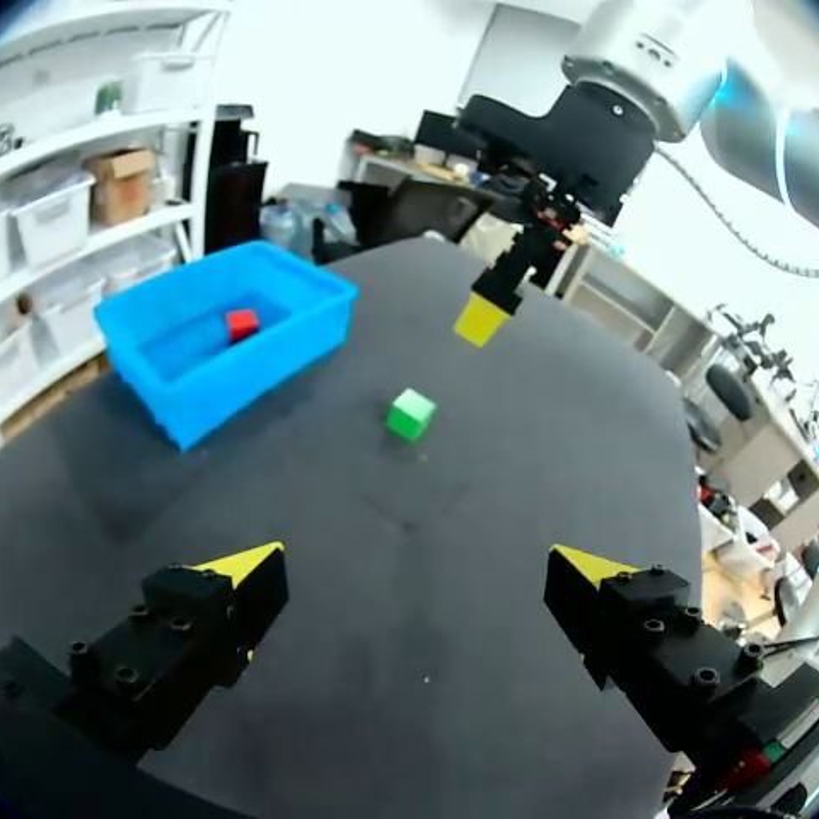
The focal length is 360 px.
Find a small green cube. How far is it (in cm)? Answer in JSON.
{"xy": [410, 413], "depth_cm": 31.1}
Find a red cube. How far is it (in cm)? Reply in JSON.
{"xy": [243, 323], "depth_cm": 32.1}
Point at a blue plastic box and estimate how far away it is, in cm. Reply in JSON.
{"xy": [164, 328], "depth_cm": 31.4}
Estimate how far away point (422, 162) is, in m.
2.333
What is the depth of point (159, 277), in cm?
27.6
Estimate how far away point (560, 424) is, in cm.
41.9
